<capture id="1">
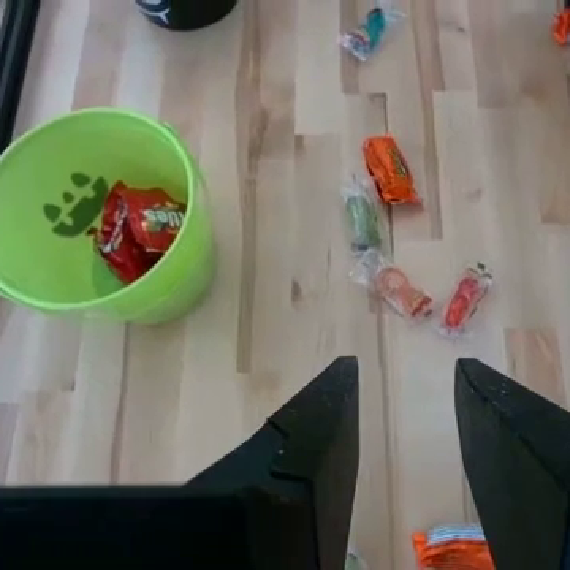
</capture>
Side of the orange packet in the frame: right.
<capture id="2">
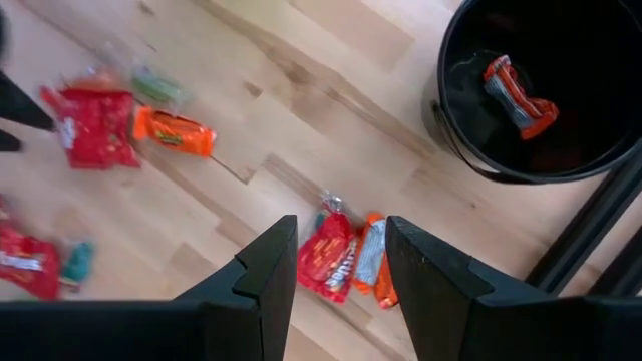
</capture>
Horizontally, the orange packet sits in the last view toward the left.
